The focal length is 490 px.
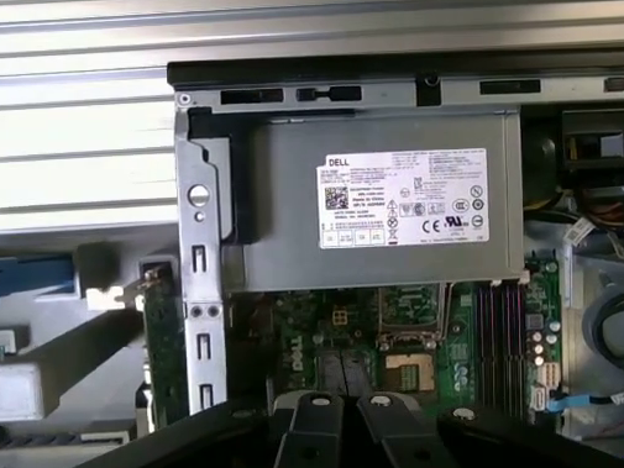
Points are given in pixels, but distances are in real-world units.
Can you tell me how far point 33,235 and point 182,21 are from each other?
0.20m

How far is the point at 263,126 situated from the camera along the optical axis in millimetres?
220

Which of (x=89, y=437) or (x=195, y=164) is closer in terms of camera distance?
(x=195, y=164)

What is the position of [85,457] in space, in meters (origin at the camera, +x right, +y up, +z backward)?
(-0.176, -0.174, -0.375)

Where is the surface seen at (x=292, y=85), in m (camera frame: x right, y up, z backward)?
(-0.009, 0.064, -0.210)

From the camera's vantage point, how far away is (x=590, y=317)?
0.39 metres

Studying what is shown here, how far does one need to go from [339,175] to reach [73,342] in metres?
0.19

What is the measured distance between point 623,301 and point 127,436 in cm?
39.2

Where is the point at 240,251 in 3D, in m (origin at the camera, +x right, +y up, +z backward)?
(-0.033, -0.008, -0.222)

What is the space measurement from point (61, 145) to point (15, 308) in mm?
130

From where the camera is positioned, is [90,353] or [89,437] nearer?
[90,353]

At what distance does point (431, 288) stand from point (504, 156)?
0.16 metres

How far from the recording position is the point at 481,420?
4.35 inches

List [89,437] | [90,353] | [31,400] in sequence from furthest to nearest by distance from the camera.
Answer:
[89,437]
[90,353]
[31,400]

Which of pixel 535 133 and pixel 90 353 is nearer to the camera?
pixel 90 353

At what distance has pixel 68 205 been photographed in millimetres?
375

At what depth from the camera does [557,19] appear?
372 mm

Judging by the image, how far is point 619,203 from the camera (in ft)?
1.14

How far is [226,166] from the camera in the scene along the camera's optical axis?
20.7 centimetres

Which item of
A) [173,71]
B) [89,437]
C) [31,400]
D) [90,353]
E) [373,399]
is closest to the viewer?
[373,399]

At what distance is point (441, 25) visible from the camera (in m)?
0.37

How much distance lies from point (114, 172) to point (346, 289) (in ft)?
0.65

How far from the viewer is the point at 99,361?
1.065 ft
